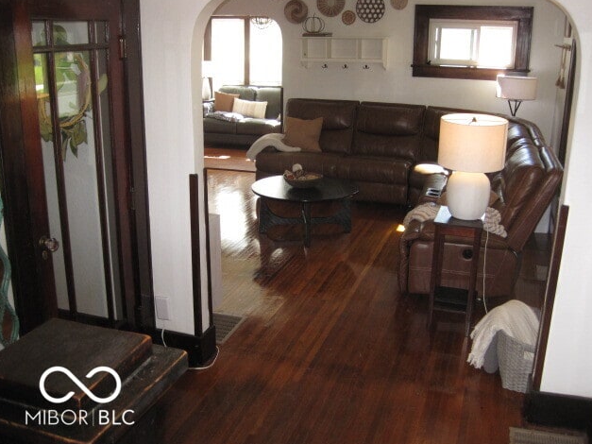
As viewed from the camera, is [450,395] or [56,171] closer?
[56,171]

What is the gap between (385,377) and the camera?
3.49 m

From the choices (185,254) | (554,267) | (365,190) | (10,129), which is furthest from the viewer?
(365,190)

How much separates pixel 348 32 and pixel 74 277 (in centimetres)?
546

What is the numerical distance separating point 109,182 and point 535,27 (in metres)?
5.46

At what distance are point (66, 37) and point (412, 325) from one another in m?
2.68

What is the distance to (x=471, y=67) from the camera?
714cm

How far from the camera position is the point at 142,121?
10.7 ft

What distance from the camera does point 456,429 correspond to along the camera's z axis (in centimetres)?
302

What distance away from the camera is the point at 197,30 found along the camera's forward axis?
312cm

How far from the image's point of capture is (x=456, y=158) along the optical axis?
12.3 feet

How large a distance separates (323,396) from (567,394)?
1.20 metres

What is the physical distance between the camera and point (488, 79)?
23.4ft

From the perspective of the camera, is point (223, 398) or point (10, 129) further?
point (223, 398)

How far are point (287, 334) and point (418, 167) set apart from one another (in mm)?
3279

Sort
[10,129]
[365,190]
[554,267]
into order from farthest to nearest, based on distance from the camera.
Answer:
[365,190]
[554,267]
[10,129]

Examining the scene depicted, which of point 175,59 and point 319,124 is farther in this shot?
point 319,124

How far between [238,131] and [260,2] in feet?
7.63

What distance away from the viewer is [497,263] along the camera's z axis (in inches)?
170

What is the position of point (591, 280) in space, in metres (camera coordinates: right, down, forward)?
(1.35, 0.27, 2.88)

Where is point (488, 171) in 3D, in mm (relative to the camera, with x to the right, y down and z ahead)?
(1148, -301, 3751)

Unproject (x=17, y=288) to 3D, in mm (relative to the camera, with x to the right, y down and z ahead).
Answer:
(-1126, 269, 2550)

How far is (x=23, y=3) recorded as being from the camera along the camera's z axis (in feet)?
7.97
